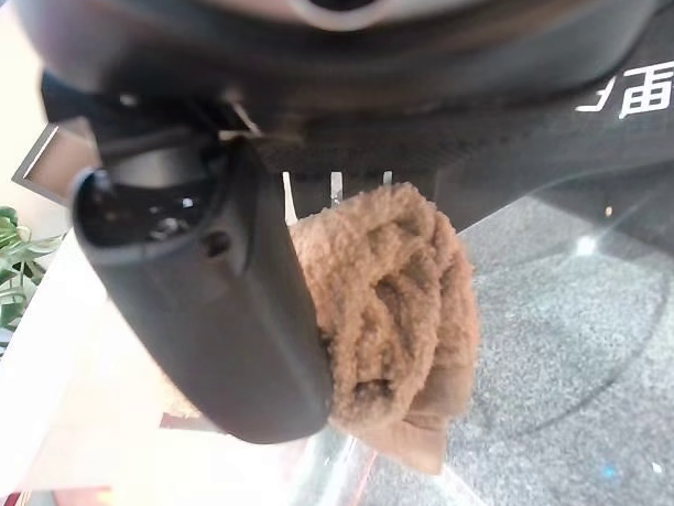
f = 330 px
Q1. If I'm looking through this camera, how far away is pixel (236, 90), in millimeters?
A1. Around 52 millimeters

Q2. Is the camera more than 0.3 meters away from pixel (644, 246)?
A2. Yes

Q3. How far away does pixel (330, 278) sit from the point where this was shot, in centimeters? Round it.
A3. Around 8 centimeters

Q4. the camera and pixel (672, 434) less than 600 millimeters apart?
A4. Yes

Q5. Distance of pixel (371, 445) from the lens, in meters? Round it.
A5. Around 0.09 meters

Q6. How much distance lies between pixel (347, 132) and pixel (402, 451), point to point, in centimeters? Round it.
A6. Around 9 centimeters

